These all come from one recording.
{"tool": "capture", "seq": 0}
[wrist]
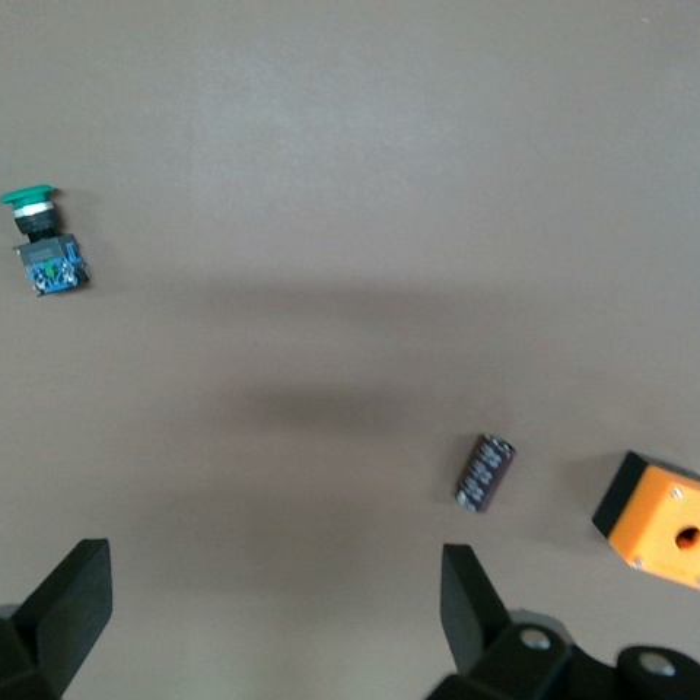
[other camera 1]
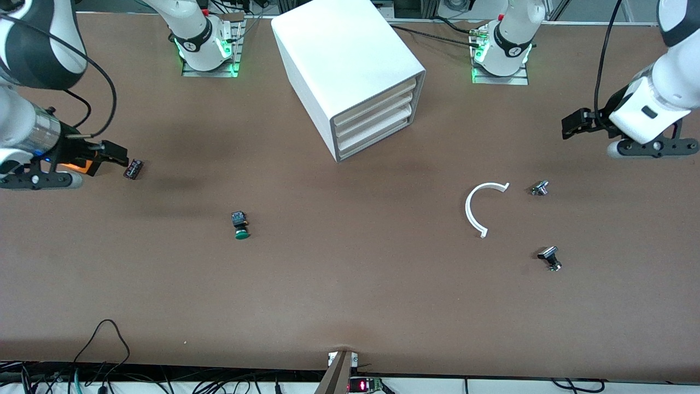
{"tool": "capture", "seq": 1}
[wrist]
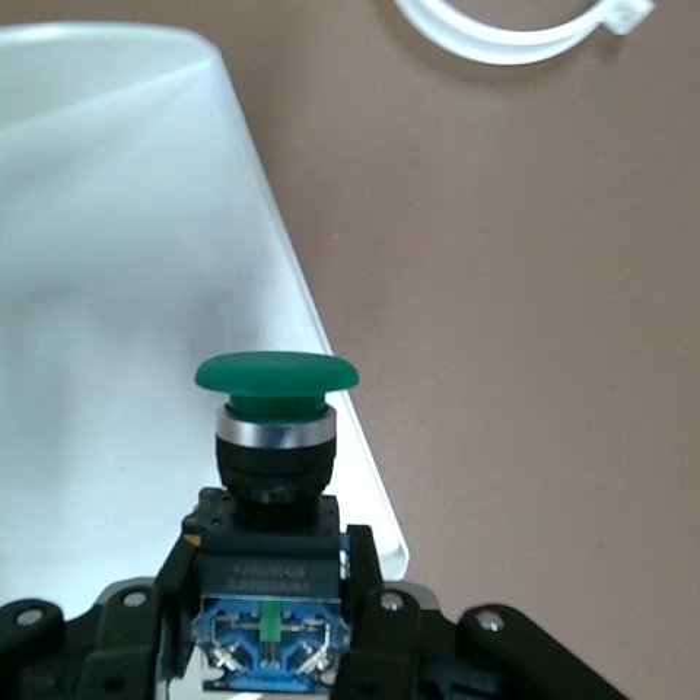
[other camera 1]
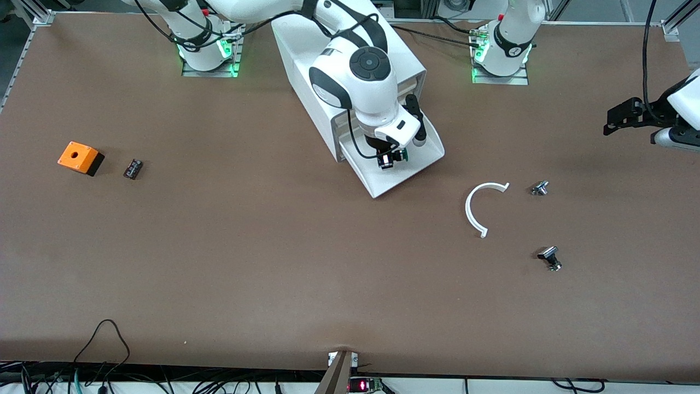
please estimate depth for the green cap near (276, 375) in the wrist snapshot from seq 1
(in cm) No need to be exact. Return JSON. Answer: {"result_cm": 13}
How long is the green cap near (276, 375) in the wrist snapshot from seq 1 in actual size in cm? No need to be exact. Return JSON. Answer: {"result_cm": 4}
